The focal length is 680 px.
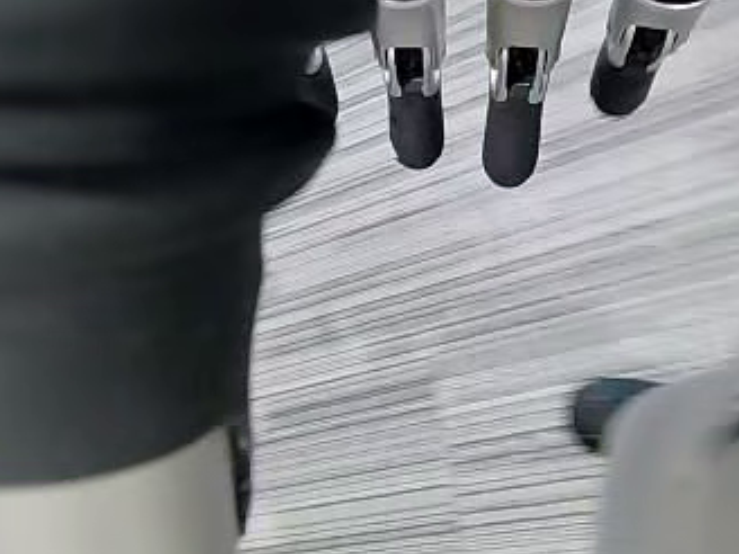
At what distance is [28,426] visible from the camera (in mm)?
55

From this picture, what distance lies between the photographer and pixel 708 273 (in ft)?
1.595

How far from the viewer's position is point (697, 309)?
48.9 centimetres

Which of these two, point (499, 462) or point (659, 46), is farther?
point (499, 462)

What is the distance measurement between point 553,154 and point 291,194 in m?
0.536

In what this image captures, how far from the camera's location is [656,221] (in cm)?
51.0

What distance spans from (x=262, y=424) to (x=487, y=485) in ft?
0.824

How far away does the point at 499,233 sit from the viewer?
0.586m

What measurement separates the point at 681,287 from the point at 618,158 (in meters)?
0.116

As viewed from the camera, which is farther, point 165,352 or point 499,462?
point 499,462

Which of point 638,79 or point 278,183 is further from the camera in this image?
point 638,79

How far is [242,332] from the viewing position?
0.214 ft

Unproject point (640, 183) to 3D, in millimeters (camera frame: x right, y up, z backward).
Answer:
(218, 74, -518)

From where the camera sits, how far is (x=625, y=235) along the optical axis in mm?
523

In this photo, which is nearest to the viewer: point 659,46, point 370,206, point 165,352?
point 165,352

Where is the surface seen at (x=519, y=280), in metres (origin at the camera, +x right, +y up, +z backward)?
(0.128, -0.004, -0.573)

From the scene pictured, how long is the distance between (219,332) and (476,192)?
0.558 meters

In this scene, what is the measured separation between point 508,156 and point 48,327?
0.135 meters

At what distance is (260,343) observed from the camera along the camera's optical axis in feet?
2.397

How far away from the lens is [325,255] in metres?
0.694

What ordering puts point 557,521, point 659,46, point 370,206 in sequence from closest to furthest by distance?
point 659,46, point 557,521, point 370,206

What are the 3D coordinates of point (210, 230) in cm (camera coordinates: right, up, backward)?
(-1.3, 0.4, -5.5)

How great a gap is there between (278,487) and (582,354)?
13.21 inches
